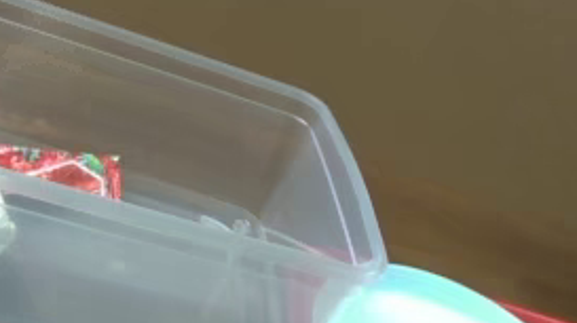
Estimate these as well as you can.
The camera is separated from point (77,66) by 39.9 cm.
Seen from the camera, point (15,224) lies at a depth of 24.7 cm.
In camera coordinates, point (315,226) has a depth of 35.7 cm.
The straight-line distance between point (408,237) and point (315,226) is 22.3 cm.
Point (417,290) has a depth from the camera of 44.3 cm.
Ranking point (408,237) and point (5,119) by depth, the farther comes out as point (408,237).
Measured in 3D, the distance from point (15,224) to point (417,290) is 27.5 cm.
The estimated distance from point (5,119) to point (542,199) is 52.3 cm.
